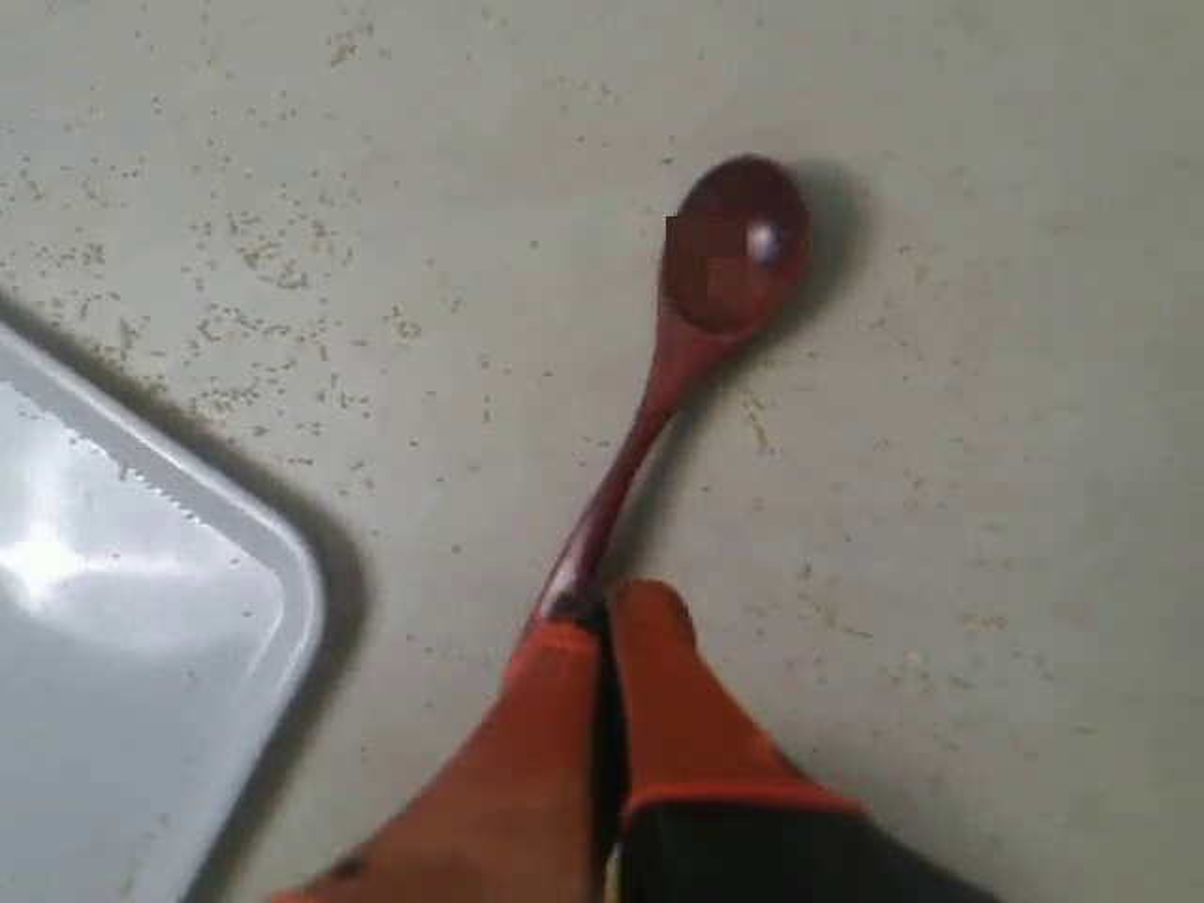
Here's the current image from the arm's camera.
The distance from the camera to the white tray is 30.0 cm.
